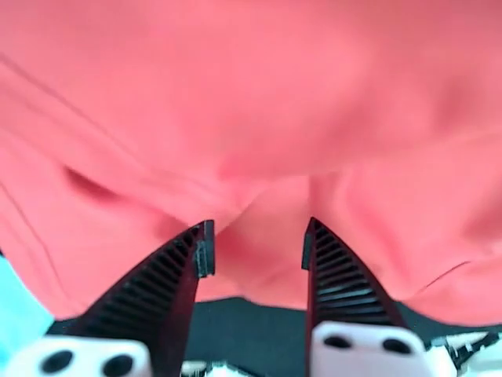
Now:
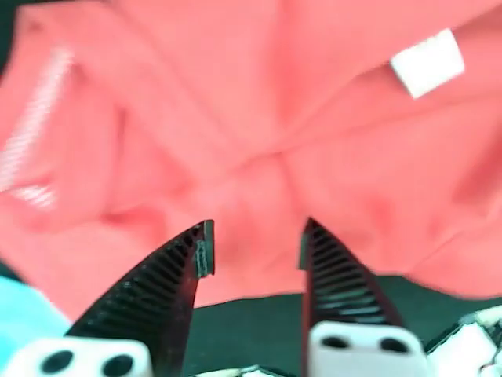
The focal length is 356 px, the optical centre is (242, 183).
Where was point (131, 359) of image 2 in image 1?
on the gripper
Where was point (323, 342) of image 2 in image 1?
on the gripper
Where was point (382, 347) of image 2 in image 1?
on the gripper
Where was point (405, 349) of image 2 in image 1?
on the gripper
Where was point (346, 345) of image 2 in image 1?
on the gripper
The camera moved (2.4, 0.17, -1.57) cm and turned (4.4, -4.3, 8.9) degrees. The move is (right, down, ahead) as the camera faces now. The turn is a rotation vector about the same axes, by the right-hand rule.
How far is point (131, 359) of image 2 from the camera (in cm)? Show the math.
Same point in image 1: it moves with the camera, so can't triangulate
Depth by eye ≈ 7.2 cm
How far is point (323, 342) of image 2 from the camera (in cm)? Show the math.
Same point in image 1: it moves with the camera, so can't triangulate
Depth by eye ≈ 7.7 cm
